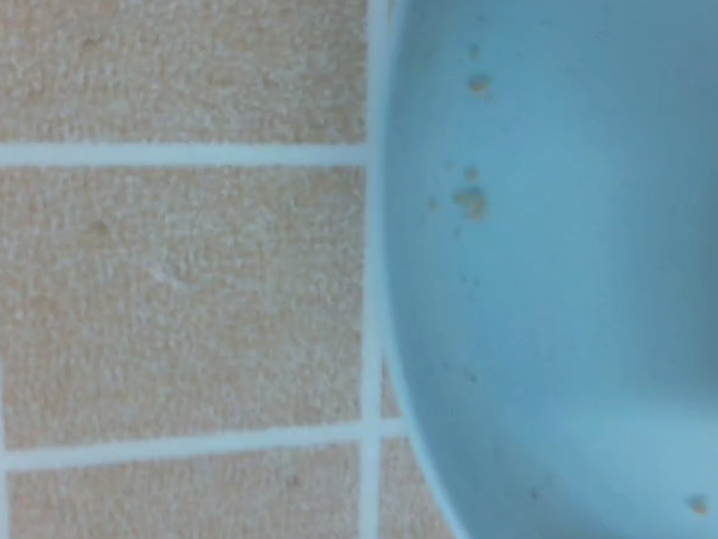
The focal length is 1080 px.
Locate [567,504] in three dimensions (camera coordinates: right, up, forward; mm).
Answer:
(31, -35, 159)

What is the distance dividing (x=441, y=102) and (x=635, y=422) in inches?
2.30

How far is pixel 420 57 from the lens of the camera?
13.9 centimetres

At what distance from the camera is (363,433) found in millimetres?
155

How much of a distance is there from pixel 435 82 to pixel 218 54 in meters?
0.028

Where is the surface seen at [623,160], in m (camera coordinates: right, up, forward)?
(0.038, 0.016, 0.152)

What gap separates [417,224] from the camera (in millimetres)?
146

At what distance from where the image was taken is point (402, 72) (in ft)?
0.451

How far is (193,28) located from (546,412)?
0.238ft

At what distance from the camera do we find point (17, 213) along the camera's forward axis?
0.139 meters

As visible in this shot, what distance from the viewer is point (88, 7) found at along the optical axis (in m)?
0.134

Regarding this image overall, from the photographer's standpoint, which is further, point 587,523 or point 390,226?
point 587,523

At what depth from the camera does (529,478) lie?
15.6cm

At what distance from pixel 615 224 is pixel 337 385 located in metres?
0.046

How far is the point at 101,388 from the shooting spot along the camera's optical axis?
0.146 meters

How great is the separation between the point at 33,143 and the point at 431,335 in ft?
0.182

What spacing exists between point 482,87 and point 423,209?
0.018 metres

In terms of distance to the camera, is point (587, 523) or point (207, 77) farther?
point (587, 523)

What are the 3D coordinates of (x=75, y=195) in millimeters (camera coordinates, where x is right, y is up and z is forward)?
(-35, 9, 139)

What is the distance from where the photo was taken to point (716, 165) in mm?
155
